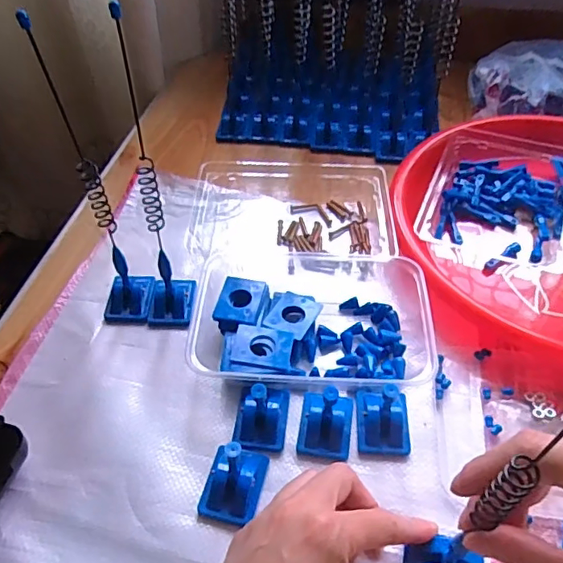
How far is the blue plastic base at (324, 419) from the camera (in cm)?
34.8
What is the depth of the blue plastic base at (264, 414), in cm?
35.4
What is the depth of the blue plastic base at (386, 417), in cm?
35.3
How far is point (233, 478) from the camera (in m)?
0.310
